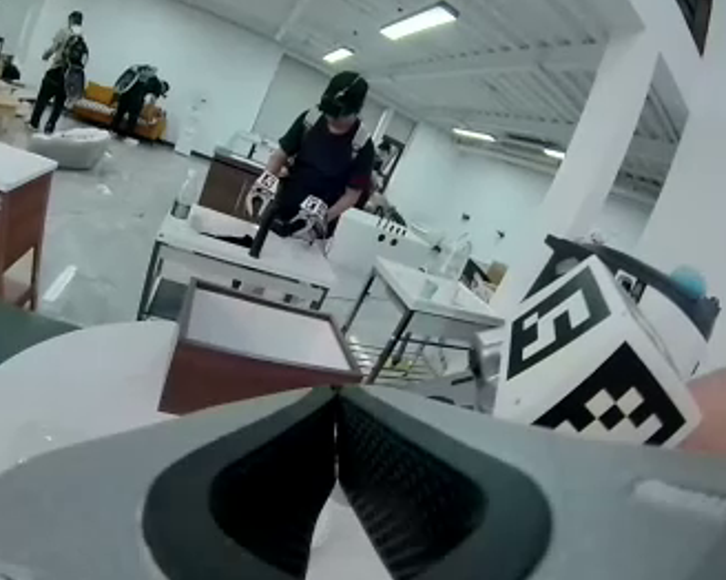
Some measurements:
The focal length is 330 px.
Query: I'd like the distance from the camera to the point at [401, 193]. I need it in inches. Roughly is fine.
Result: 187 in
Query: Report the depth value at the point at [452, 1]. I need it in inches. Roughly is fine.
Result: 88 in
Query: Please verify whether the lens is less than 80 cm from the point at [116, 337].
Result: Yes
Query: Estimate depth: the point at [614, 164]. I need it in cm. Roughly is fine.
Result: 157 cm
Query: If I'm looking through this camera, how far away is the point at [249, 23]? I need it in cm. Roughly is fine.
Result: 362 cm
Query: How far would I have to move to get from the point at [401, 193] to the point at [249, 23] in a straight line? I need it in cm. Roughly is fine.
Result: 339 cm
